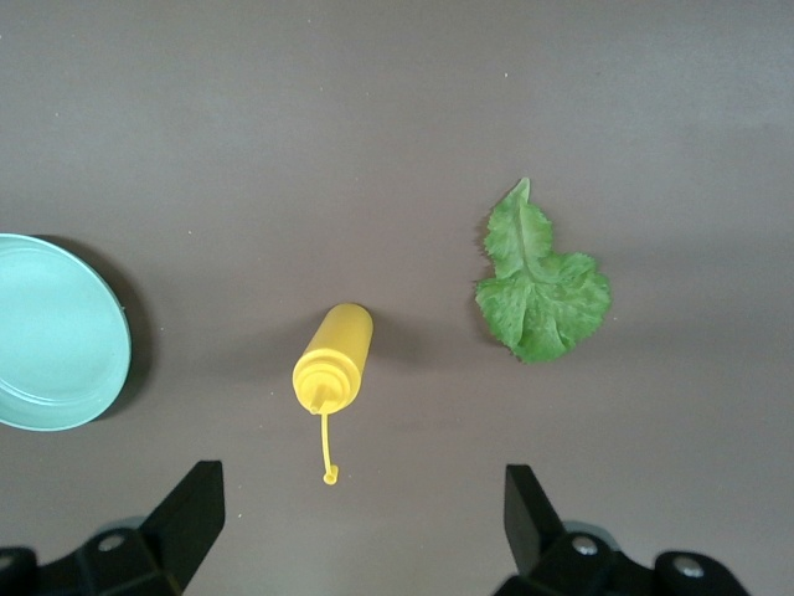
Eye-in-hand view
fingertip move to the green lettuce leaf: right by 5.8 in, up by 1.0 in, forward by 11.4 in
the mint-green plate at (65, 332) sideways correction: left by 12.6 in
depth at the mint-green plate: 18.6 in
